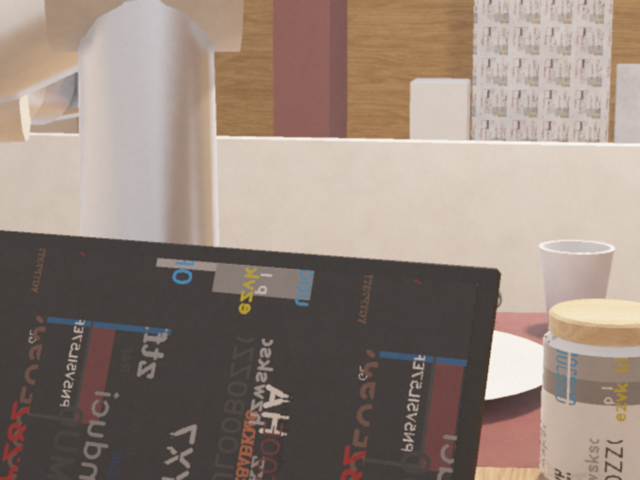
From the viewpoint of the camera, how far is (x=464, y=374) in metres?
0.647

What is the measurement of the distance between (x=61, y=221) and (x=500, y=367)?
29.32 inches

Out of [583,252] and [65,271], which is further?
[583,252]

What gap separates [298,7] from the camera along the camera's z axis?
355.3 centimetres

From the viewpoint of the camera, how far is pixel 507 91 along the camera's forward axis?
3.520 m

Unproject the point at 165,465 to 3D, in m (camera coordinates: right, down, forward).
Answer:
(-0.078, 0.113, 0.688)

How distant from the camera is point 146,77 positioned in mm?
819

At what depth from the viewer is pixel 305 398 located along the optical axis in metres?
0.671

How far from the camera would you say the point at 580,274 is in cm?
128.7

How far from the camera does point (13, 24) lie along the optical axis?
2.965 ft

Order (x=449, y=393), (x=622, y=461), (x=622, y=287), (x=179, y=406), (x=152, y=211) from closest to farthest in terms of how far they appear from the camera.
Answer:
(x=449, y=393), (x=179, y=406), (x=152, y=211), (x=622, y=461), (x=622, y=287)

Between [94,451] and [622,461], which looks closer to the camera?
[94,451]

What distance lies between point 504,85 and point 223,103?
1452mm

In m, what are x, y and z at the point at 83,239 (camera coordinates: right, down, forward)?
(-0.127, 0.000, 0.739)

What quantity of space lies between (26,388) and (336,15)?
3.007 m

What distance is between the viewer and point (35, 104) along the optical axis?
1.076 meters

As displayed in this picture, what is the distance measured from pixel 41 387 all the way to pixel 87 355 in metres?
0.031
